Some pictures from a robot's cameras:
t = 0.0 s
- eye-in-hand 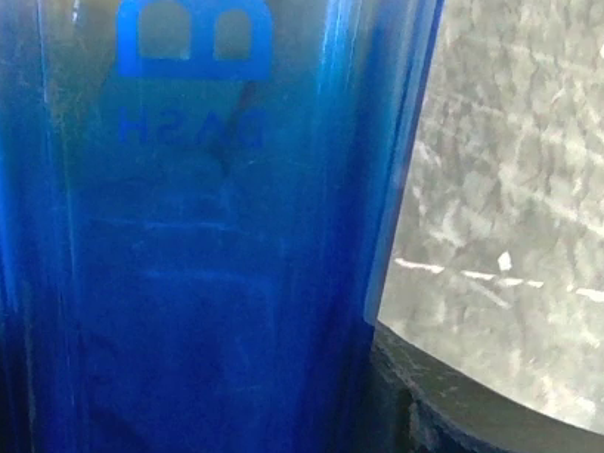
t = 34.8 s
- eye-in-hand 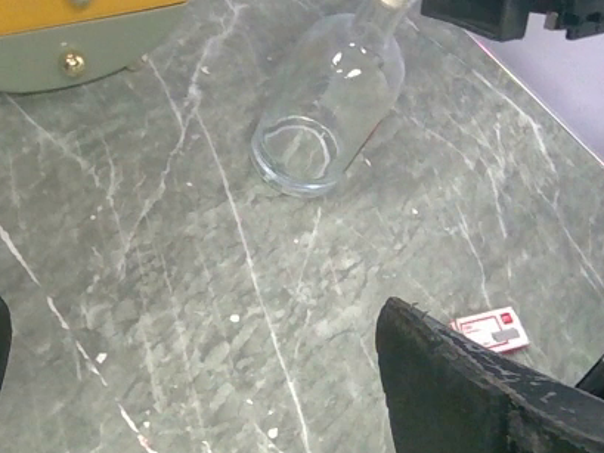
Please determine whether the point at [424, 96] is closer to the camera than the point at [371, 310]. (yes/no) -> no
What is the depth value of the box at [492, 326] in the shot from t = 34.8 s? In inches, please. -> 23.1 inches from the camera.
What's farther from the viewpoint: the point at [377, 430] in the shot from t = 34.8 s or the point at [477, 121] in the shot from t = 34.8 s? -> Farther: the point at [477, 121] in the shot from t = 34.8 s
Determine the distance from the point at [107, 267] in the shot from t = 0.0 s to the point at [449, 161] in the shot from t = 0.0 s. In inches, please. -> roughly 11.5 inches
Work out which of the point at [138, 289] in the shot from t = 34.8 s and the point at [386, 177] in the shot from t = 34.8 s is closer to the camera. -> The point at [138, 289] in the shot from t = 34.8 s sits closer.
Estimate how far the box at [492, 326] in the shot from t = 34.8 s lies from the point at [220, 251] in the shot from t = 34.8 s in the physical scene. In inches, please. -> approx 9.8 inches
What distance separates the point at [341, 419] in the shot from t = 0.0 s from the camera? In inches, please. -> 4.7 inches or so.
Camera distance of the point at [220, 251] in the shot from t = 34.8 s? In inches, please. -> Approximately 21.5 inches.
